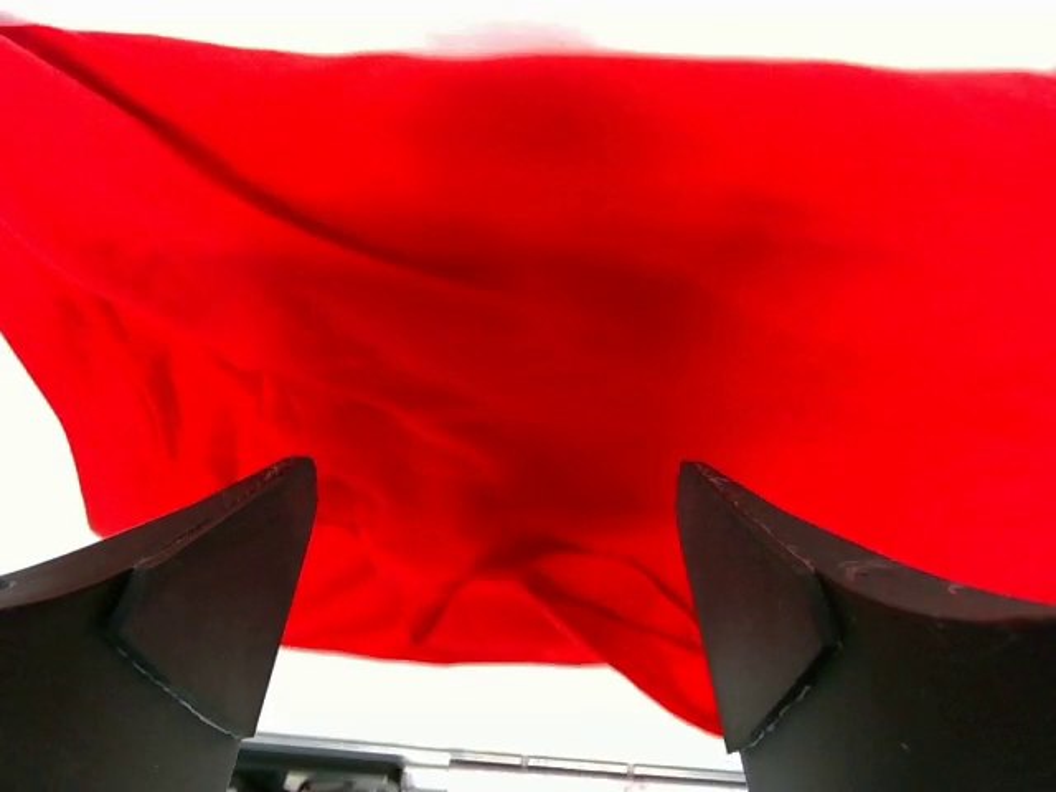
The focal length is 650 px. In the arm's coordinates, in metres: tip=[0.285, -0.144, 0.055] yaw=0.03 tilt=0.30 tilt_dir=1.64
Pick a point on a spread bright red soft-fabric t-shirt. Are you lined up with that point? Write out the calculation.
Spread bright red soft-fabric t-shirt: at (545, 297)
Where the gripper would land: (499, 379)
Gap right in the image: about 0.012 m
Gap up in the image: about 0.026 m
Image right, in the arm's axes = (cos(yaw), sin(yaw)) = (cos(0.03), sin(0.03)) = (1.000, 0.030)
Image up, in the arm's axes = (-sin(yaw), cos(yaw)) = (-0.030, 1.000)
Move = gap right * image right + gap up * image up = 0.012 * (1.000, 0.030) + 0.026 * (-0.030, 1.000) = (0.011, 0.026) m
Goal = tip + move = (0.285, -0.144) + (0.011, 0.026) = (0.296, -0.118) m
Distance to move = sqrt(0.011^2 + 0.026^2) = 0.028 m
Lined up (within 0.02 m)? 0.028 >= 0.02, so no
